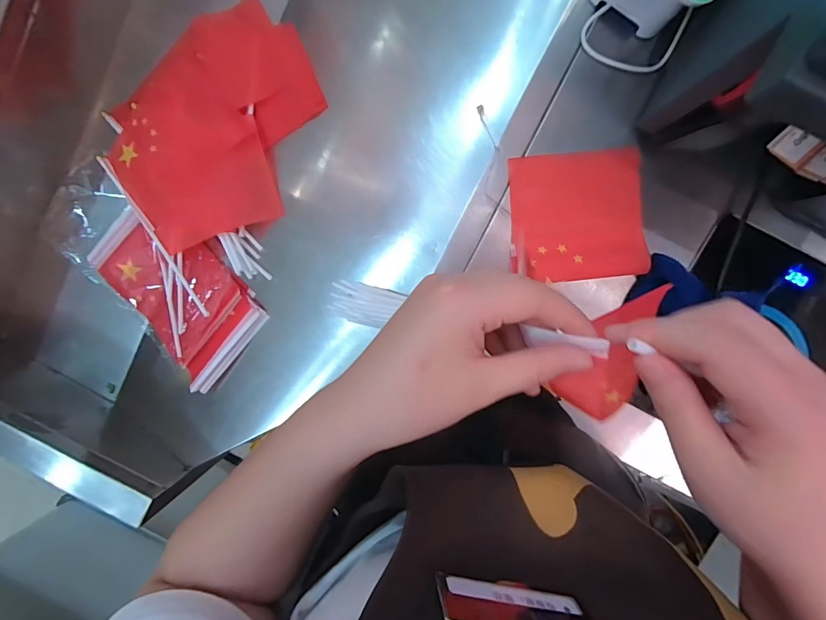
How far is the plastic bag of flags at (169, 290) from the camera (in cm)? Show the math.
Endpoints: (90, 165), (247, 346)
Physical span ~ 32.9 cm
Apparent span = sqrt((247 - 90)**2 + (346 - 165)**2) = 240 px
Focal length ~ 400 px
Depth = focal length * physical span / apparent span = 400 * 32.9 / 240 = 54.8 cm
